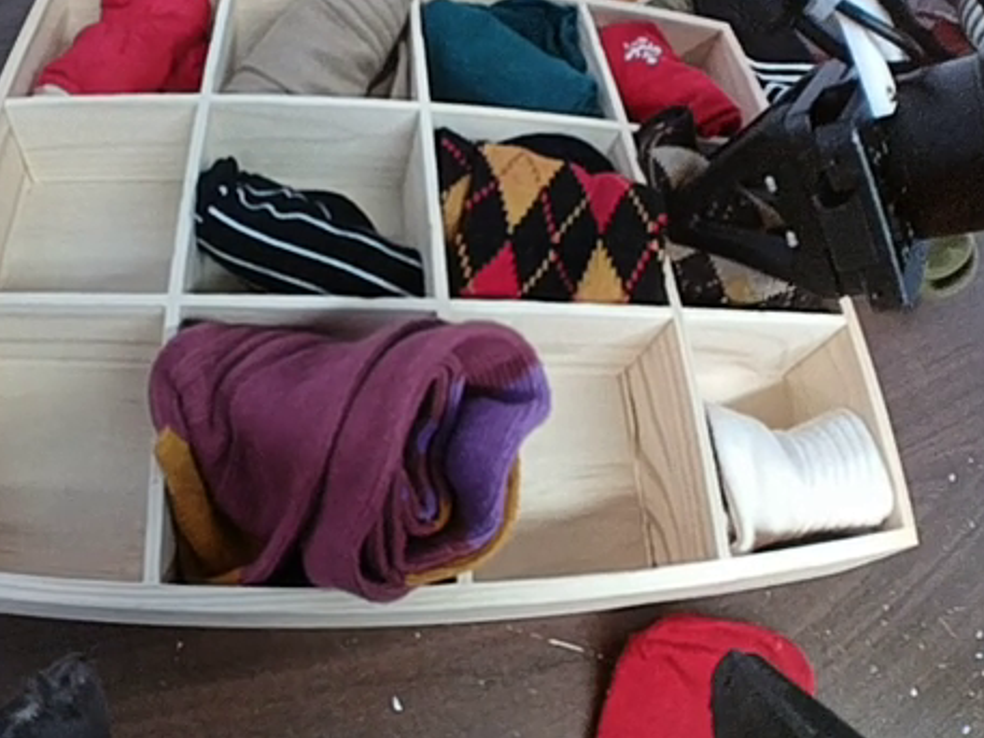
Query: After spinning the image half a turn, is the sock @ (653, 80) on the right-hand side?
Result: No
Query: Tapping the sock @ (653, 80) on its right edge sends it which way, away from the centre or toward the centre of the image?
Result: Toward the centre
Query: Relative to the wooden tray @ (22, 489), is the camera's pointing error a rightward one?
Result: Yes
